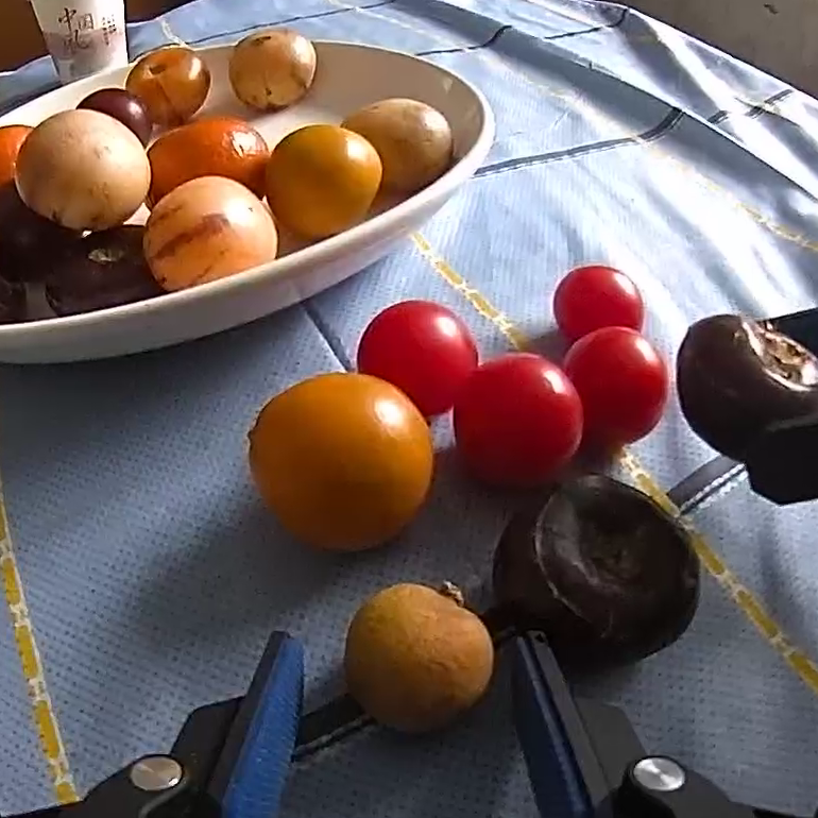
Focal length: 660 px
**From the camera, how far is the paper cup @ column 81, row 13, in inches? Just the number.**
12.4

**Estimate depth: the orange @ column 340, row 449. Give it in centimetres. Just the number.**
12.6

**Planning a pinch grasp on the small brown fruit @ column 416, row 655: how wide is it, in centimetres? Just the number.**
2.7

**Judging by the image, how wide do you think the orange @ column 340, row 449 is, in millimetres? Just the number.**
36

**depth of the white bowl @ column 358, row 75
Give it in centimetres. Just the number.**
27.6

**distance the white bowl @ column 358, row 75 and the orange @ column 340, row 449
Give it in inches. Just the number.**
9.7

